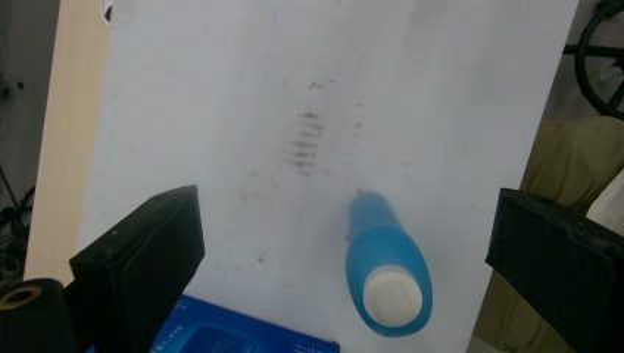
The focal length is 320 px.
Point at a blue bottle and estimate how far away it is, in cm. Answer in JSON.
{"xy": [389, 281], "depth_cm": 17.4}
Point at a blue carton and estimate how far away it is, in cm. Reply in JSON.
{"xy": [205, 327], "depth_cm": 35.1}
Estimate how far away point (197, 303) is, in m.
0.390
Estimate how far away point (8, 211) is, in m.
1.189
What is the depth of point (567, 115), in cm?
87.8
